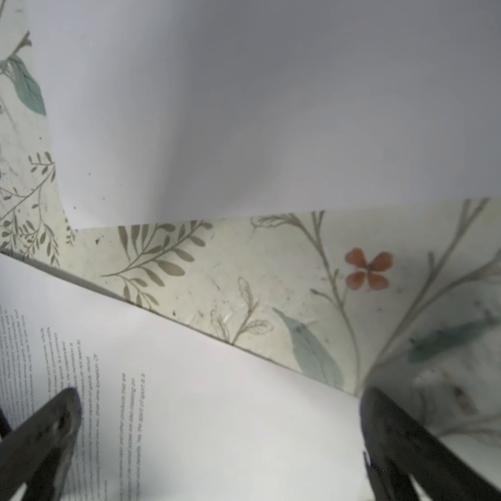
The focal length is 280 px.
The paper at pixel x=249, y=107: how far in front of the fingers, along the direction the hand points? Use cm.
approx. 4.0 centimetres
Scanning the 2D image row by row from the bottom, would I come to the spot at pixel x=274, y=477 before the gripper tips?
yes
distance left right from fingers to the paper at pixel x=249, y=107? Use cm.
1.0 centimetres to the right
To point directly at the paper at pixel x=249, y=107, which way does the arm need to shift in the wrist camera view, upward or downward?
up
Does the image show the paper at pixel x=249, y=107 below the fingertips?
no
